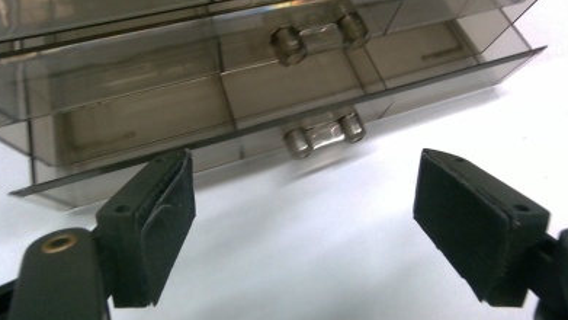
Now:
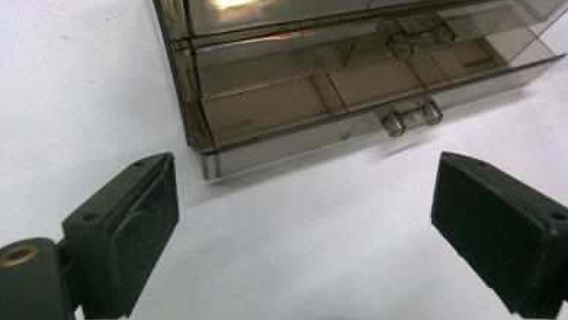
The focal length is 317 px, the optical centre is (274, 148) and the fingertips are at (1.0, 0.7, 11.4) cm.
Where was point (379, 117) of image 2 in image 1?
[283, 132]
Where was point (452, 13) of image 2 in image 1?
out of view
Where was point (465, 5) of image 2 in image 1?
out of view
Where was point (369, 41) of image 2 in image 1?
[245, 40]
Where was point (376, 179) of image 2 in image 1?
[289, 202]
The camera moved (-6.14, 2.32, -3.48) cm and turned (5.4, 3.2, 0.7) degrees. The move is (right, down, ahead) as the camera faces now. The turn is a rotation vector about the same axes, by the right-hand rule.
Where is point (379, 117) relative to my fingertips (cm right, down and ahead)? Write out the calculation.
Match in image 1: (283, 132)
Lens distortion: small
Without the rotation = (283, 132) rotated by (-5.4, -3.2, -0.7) degrees = (265, 162)
Shift in x = 265 − 379 = -114 px
Pixels from centre = 265 − 274 = -9 px
Depth = (focal length × move right − pixels from centre × move ahead) / shift = (317 × (-6.14) − (-9) × (-3.48)) / (-114) = (-1946.38 − 31.32) / (-114) = -1977.7 / (-114) = 17.3 cm
Right of the camera = (x − centre x) × depth / focal length = (379 − 274) × 17.3 / 317 = 5.7 cm
Down from the camera = (y − centre y) × depth / focal length = (117 − 148) × 17.3 / 317 = -1.7 cm
From the fingertips = (right, down, depth) − fingertips = (5.7, -1.7, 17.3) − (1.0, 0.7, 11.4) = (4.7, -2.4, 5.9) cm
Between the fingers? no
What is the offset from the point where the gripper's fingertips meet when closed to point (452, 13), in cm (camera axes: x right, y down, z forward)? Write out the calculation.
Match in image 1: out of view, so can't triangulate
Estimated depth ≈ 15.3 cm
Right of the camera = (x − centre x) × depth / focal length = (452 − 274) × 15.3 / 317 = 8.6 cm
Down from the camera = (y − centre y) × depth / focal length = (13 − 148) × 15.3 / 317 = -6.5 cm
From the fingertips = (right, down, depth) − fingertips = (8.6, -6.5, 15.3) − (1.0, 0.7, 11.4) = (7.6, -7.2, 3.9) cm
Between the fingers? no
